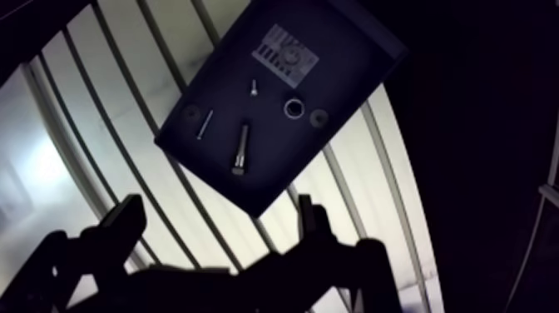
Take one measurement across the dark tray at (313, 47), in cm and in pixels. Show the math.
True size ≈ 12.7 cm
Edges: (221, 43), (331, 137)
Apparent size = sqrt((331 - 221)^2 + (137 - 43)^2) = 145 px
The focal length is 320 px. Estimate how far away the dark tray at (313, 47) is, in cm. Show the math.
Depth = focal length * true size / apparent size = 320 * 12.7 / 145 = 28.0 cm
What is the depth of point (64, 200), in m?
0.343
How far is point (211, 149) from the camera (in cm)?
30.9
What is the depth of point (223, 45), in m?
0.254
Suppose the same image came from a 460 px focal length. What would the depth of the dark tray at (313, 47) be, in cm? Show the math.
Depth = focal length * true size / apparent size = 460 * 12.7 / 145 = 40.3 cm
